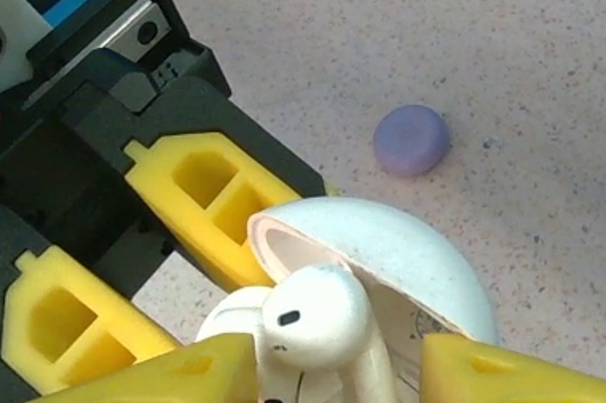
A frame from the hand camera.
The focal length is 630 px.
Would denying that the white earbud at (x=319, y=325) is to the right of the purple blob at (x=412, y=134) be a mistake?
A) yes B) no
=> B
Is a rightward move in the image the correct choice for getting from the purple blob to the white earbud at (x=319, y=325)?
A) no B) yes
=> A
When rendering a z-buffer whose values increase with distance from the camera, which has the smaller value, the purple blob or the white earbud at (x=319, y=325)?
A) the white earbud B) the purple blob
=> A
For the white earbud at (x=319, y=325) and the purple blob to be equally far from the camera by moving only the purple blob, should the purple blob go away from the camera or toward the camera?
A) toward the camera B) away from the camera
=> A
